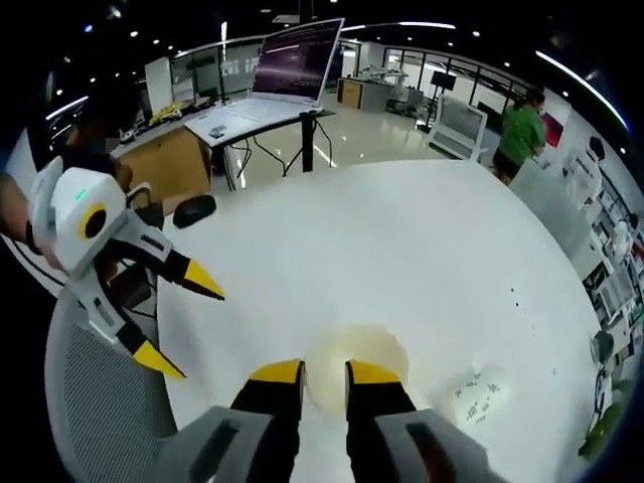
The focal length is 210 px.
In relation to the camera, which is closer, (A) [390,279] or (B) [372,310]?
(B) [372,310]

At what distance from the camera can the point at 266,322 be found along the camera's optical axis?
26.1cm

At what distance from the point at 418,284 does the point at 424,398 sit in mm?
176

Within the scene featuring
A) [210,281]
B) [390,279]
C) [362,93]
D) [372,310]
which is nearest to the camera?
[210,281]

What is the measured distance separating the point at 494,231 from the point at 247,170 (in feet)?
6.718

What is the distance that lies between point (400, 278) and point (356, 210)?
0.166 m

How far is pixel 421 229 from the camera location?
38.9cm

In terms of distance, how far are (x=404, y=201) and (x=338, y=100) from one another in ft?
17.547

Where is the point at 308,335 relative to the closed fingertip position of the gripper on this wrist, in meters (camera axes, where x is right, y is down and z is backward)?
(-0.029, 0.042, -0.126)

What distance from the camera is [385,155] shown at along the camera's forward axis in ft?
7.576

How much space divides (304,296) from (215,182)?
1889 millimetres

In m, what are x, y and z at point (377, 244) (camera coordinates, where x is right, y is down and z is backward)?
(0.095, -0.024, -0.357)

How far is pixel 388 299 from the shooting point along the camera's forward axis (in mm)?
291

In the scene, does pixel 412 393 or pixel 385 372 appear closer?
pixel 385 372

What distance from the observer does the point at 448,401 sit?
6.36 inches

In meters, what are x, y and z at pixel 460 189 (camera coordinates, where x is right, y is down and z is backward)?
(0.420, -0.209, -0.524)

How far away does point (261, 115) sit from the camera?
37.5 centimetres

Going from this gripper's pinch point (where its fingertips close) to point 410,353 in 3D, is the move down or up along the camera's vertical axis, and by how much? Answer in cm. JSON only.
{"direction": "down", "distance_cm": 7.0}

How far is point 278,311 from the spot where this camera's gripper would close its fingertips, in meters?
0.161

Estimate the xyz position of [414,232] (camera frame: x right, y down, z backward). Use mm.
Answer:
(176, -49, -381)

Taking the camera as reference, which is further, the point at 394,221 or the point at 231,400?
the point at 394,221

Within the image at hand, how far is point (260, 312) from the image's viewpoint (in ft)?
0.883

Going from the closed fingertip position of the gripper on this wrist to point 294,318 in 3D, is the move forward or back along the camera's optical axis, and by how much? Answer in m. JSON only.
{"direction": "forward", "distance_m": 0.140}

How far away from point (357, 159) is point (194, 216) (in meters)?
2.158

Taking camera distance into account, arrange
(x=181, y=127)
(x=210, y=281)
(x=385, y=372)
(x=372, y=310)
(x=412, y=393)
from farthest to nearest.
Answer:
1. (x=181, y=127)
2. (x=372, y=310)
3. (x=412, y=393)
4. (x=210, y=281)
5. (x=385, y=372)

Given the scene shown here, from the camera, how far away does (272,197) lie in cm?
42.5

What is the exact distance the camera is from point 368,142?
100.57 inches
